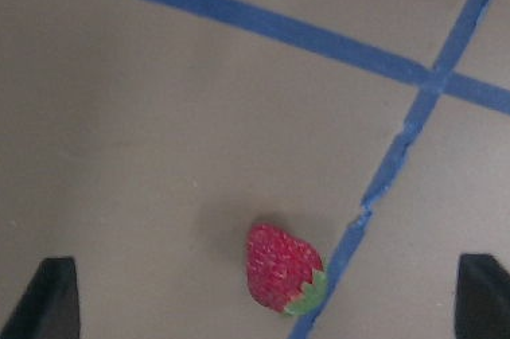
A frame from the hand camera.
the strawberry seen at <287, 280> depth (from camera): 247 mm
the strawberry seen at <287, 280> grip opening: 31 mm
